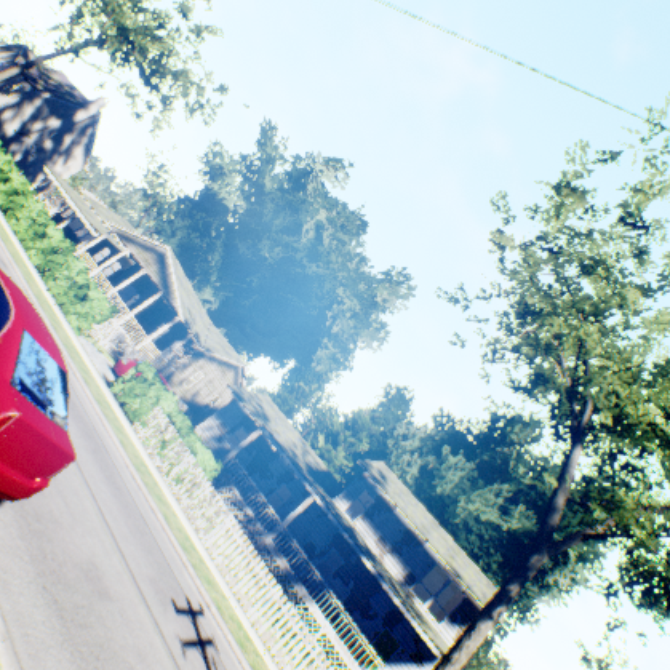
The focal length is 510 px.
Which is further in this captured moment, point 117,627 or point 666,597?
point 666,597

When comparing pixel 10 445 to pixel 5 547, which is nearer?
pixel 10 445

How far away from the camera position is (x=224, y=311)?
248ft

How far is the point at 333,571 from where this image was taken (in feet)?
107

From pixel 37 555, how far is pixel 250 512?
23664 millimetres

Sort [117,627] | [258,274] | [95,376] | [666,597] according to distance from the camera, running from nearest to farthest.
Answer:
1. [117,627]
2. [666,597]
3. [95,376]
4. [258,274]

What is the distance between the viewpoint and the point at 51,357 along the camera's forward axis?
657 centimetres

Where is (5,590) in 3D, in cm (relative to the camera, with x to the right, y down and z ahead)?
(-357, 272, 571)

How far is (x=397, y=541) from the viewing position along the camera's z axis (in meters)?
33.2

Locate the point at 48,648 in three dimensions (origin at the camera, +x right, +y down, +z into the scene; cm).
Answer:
(-311, 334, 581)

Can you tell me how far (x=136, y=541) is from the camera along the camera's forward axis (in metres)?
11.0

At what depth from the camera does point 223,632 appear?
1276 cm

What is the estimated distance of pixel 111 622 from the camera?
7.57 meters

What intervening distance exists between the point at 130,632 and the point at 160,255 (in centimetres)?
3054

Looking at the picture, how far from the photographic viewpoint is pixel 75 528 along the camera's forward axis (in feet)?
27.8

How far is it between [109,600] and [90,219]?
36.2 meters

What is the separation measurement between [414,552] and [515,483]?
27.4 m

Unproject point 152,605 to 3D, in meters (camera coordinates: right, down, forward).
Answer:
(-3.26, 4.71, 9.53)

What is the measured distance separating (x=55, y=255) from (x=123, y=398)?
28.2ft

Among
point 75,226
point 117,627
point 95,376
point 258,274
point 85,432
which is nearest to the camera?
point 117,627

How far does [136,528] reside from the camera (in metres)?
11.6

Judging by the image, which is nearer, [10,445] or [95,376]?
[10,445]

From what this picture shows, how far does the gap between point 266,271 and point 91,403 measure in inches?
2247
